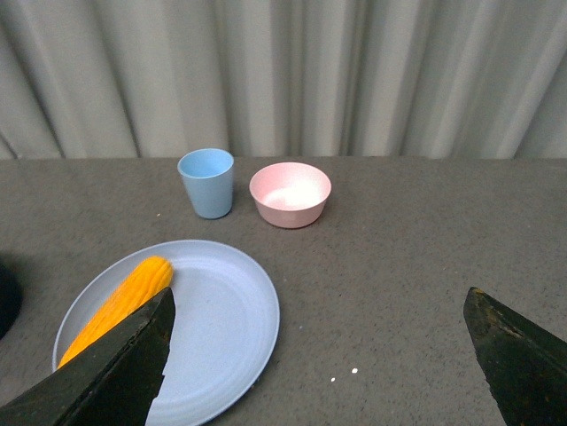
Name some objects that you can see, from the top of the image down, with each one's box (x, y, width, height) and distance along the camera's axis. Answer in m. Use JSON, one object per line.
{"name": "gray curtain", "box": [0, 0, 567, 159], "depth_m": 0.553}
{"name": "blue cup", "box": [177, 148, 57, 71], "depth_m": 0.534}
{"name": "pink bowl", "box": [250, 162, 81, 66], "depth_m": 0.565}
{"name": "light blue plate", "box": [52, 241, 228, 185], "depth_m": 0.381}
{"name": "yellow corn cob", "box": [58, 256, 116, 112], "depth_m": 0.397}
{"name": "black round object", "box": [0, 263, 22, 75], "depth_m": 0.395}

